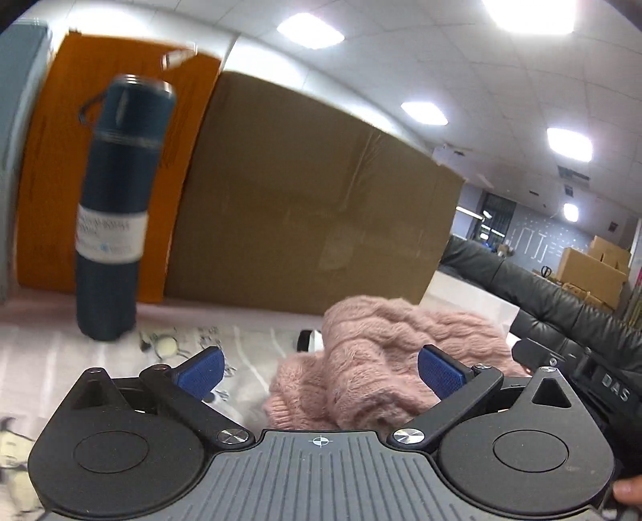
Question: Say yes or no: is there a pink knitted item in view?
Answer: Yes, there is.

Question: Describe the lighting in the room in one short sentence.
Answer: The room is brightly lit by white ceiling lights.

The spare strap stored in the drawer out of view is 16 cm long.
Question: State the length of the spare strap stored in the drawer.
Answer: 16 cm

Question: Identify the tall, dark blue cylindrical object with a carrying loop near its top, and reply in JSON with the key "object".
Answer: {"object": "bottle"}

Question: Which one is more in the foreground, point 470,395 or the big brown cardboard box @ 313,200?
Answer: point 470,395

